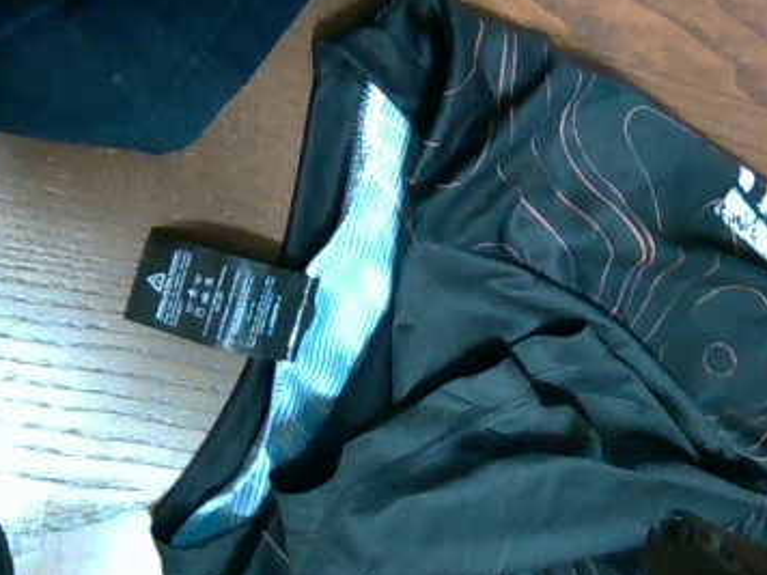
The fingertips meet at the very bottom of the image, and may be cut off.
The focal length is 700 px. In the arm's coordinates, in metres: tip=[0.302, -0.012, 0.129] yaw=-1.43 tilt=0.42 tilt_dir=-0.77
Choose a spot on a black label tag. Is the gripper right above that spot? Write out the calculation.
Black label tag: at (229, 302)
Spot straight below the gripper: (182, 327)
Offset right in the image ~ 0.015 m
Offset up in the image ~ 0.008 m
Image right, in the arm's axes = (cos(yaw), sin(yaw)) = (cos(-1.43), sin(-1.43)) = (0.140, -0.990)
Image up, in the arm's axes = (-sin(yaw), cos(yaw)) = (0.990, 0.140)
Move = offset right * image right + offset up * image up = 0.015 * (0.140, -0.990) + 0.008 * (0.990, 0.140) = (0.010, -0.014) m
Target = tip + move = (0.302, -0.012) + (0.010, -0.014) = (0.312, -0.026) m
Length of the move = sqrt(0.010**2 + (-0.014)**2) = 0.017 m
Lined up (within 0.02 m)? 0.017 < 0.02, so yes
